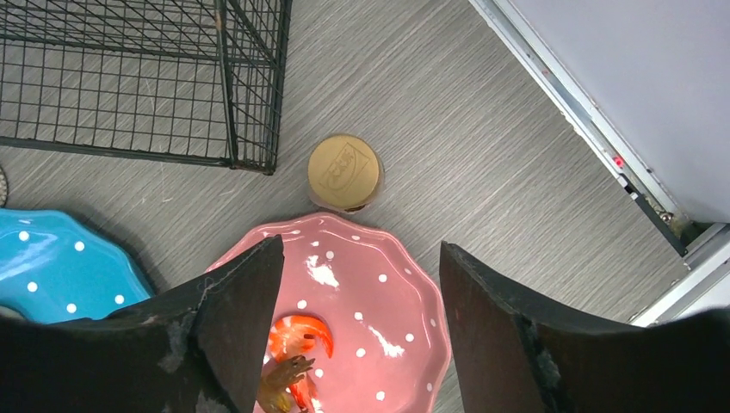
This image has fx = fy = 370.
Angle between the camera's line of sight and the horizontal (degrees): 88 deg
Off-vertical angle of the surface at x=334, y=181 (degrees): 88 deg
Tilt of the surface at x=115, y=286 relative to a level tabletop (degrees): 3 deg
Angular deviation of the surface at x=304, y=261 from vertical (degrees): 88 deg
